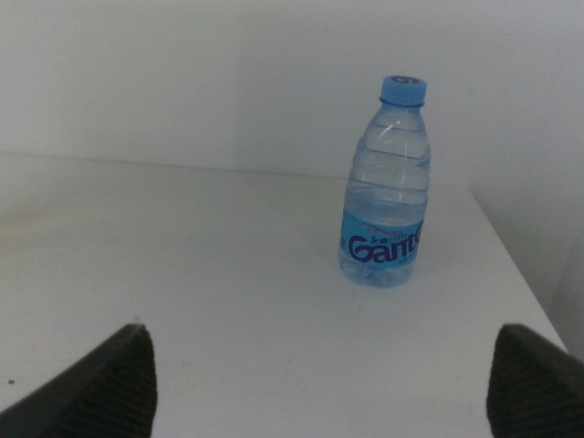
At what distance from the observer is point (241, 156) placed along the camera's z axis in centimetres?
62.4

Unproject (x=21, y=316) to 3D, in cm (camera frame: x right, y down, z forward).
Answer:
(-18.7, 6.8, 37.9)

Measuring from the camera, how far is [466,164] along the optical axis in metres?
0.626

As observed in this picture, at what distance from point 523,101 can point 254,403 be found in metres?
0.443

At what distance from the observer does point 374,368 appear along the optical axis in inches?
14.27

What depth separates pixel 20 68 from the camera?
0.580m

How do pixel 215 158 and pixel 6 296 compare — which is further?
pixel 215 158

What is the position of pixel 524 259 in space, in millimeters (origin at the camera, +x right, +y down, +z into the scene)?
(288, 50, 684)

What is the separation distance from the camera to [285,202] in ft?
1.890

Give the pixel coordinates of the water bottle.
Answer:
[385,200]

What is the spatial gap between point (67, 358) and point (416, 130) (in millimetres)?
282

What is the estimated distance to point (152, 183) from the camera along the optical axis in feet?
1.945

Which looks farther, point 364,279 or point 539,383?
point 364,279

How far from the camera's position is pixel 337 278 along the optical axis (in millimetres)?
456

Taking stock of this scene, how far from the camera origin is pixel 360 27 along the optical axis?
1.824 feet

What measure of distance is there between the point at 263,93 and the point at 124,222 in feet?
0.661

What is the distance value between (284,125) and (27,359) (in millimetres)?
361

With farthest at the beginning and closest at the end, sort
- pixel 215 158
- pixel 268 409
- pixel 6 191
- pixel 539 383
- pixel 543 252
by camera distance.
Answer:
1. pixel 543 252
2. pixel 215 158
3. pixel 6 191
4. pixel 268 409
5. pixel 539 383
